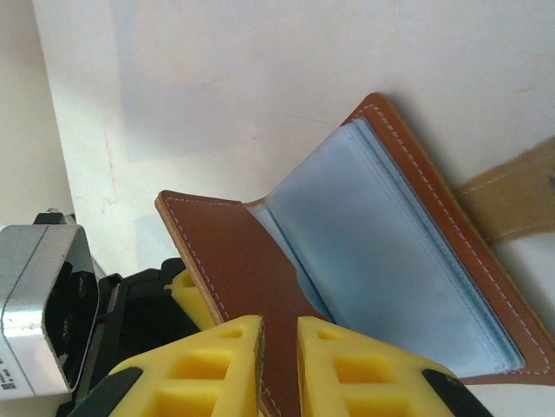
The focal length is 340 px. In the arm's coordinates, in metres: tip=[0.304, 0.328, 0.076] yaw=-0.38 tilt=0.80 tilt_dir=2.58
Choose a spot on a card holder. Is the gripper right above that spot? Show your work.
Card holder: at (381, 252)
Where the gripper would land: (377, 267)
Gap right in the picture ≈ 0.001 m
Gap up in the picture ≈ 0.007 m
Picture right, in the arm's axes = (cos(yaw), sin(yaw)) = (cos(-0.38), sin(-0.38)) = (0.929, -0.371)
Picture up, in the arm's axes = (-sin(yaw), cos(yaw)) = (0.371, 0.929)
Move = gap right × picture right + gap up × picture up = 0.001 × (0.929, -0.371) + 0.007 × (0.371, 0.929) = (0.004, 0.006) m
New position = tip + move = (0.304, 0.328) + (0.004, 0.006) = (0.308, 0.334) m
Length of the move = √(0.004² + 0.006²) = 0.007 m
Lined up (within 0.02 m)? 0.007 < 0.02, so yes
